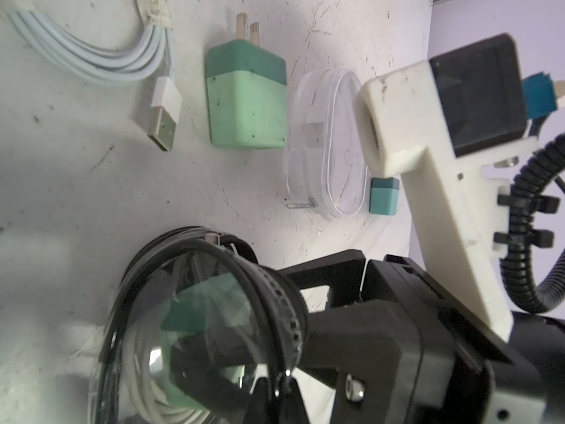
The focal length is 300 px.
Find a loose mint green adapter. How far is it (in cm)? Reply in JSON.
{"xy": [246, 96], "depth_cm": 14.3}
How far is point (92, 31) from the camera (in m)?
0.110
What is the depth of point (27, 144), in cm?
9.7
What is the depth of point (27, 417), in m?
0.103
